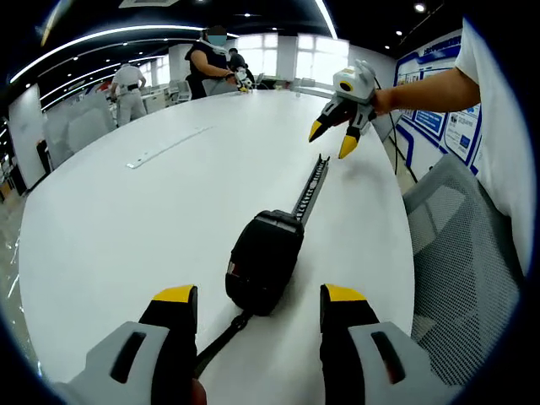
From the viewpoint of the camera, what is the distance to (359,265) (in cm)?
19.7

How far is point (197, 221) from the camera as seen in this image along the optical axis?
23.7 cm

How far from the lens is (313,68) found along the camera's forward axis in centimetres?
413.4

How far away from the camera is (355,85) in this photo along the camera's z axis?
0.239 m

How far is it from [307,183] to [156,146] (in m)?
0.429

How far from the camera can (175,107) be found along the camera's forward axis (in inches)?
35.11

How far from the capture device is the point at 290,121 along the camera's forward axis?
0.637 metres

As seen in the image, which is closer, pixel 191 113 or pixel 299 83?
pixel 191 113

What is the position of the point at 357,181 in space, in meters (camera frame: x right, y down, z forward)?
(0.194, -0.050, 0.343)

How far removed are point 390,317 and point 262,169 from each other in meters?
0.329

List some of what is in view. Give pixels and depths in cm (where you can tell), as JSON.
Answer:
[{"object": "grey mesh chair", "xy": [472, 278]}, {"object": "case", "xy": [266, 259], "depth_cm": 11.4}]

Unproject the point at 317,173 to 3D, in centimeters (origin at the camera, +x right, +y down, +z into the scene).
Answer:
(9.9, -6.1, 32.8)

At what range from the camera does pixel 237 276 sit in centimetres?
11.5

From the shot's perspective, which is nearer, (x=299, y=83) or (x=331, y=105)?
(x=331, y=105)

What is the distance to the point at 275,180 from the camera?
0.322m

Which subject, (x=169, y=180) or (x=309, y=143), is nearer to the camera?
(x=169, y=180)

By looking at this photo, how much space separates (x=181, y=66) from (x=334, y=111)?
6112 mm

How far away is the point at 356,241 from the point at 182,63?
20.789ft
